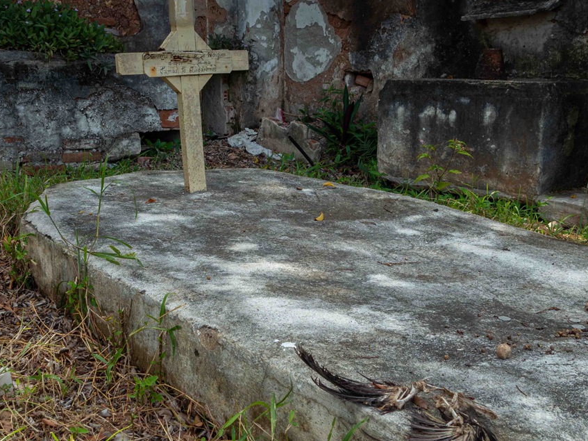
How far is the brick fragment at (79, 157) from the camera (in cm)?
500.8
